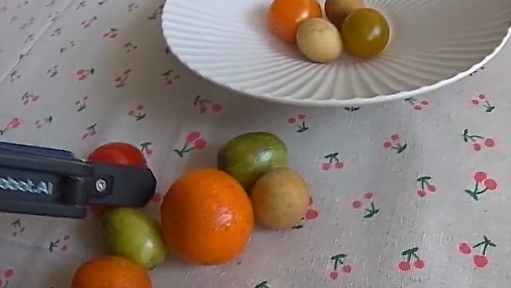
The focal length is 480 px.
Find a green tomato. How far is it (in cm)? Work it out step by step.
Position in the image: (131, 233)
Edge pixels: (100, 221), (167, 250)
Apparent span = sqrt((167 - 100)^2 + (250 - 221)^2) = 73 px
True span: about 3.4 cm
Distance = focal length * true span / apparent span = 480 * 3.4 / 73 = 22.4 cm
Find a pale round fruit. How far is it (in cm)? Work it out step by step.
Position in the image: (281, 192)
Edge pixels: (275, 169), (286, 228)
Apparent span = sqrt((286 - 275)^2 + (228 - 169)^2) = 60 px
True span: about 2.7 cm
Distance = focal length * true span / apparent span = 480 * 2.7 / 60 = 21.6 cm
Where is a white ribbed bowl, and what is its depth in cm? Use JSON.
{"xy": [447, 6], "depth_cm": 26.4}
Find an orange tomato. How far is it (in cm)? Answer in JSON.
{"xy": [296, 6], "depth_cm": 28.1}
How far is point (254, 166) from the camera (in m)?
0.23
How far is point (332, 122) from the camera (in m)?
0.26
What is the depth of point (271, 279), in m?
0.21
